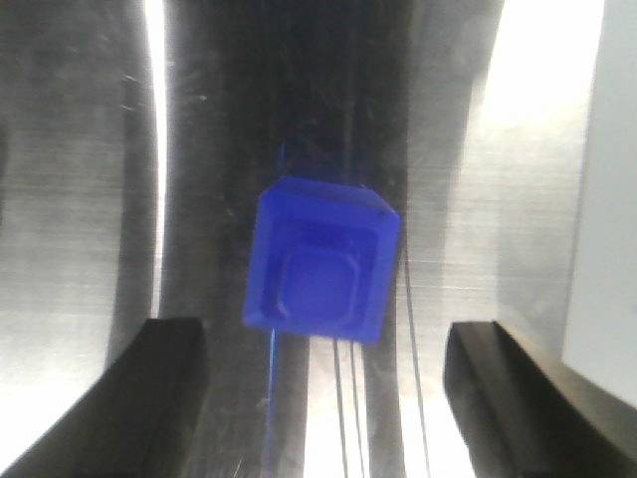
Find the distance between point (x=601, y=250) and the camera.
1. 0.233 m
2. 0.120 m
1
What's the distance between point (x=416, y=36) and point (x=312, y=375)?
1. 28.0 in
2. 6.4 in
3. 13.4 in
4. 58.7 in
2
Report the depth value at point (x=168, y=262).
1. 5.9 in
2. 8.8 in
2
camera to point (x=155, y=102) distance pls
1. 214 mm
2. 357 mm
1
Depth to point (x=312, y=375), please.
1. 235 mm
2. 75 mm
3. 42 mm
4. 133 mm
1
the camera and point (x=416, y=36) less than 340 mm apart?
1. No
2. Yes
2
